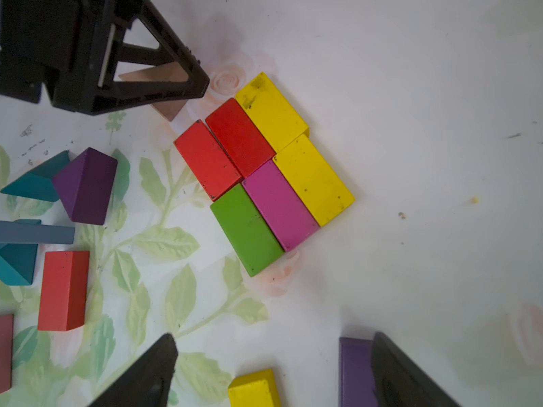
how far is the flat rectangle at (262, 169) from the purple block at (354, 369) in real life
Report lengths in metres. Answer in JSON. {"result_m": 0.139}
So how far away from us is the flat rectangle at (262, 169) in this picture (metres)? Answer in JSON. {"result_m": 0.173}
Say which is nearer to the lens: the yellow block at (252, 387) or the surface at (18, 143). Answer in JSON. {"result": "yellow block at (252, 387)"}
